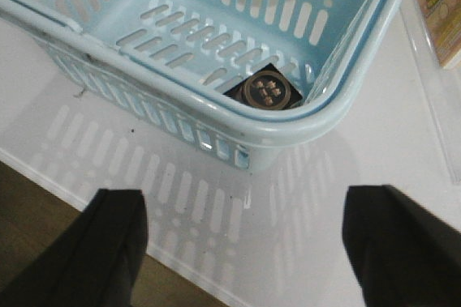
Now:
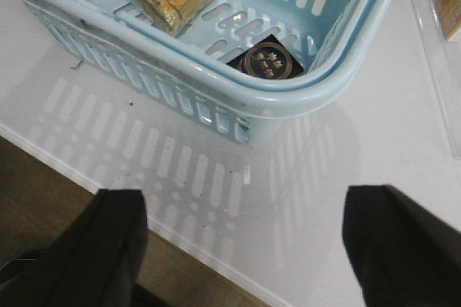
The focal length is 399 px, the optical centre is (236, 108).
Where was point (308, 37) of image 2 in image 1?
[306, 65]
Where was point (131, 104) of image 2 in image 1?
[133, 130]
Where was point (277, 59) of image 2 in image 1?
[276, 87]
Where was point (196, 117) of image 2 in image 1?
[197, 143]
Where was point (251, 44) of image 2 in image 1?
[250, 73]
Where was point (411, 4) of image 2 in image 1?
[406, 32]
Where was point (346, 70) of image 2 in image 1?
[341, 101]
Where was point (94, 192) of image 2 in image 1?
hidden
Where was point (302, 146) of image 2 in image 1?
[301, 172]
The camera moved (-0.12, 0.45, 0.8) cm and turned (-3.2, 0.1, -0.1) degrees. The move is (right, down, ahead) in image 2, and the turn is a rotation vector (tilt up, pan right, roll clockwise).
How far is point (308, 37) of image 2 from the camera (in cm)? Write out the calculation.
Match in image 1: (306, 65)
Lens distortion: small
With the camera's turn undone = (306, 65) rotated by (3.2, -0.1, 0.1) degrees = (306, 42)
Disparity in y = 42 - 37 = 5 px, too small to triangulate
Depth by eye ≈ 45.4 cm
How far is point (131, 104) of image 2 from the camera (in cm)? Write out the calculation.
Match in image 1: (133, 130)
Lens distortion: small
With the camera's turn undone = (133, 130) rotated by (3.2, -0.1, 0.1) degrees = (132, 108)
Disparity in y = 108 - 104 = 4 px, too small to triangulate
Depth by eye ≈ 42.1 cm
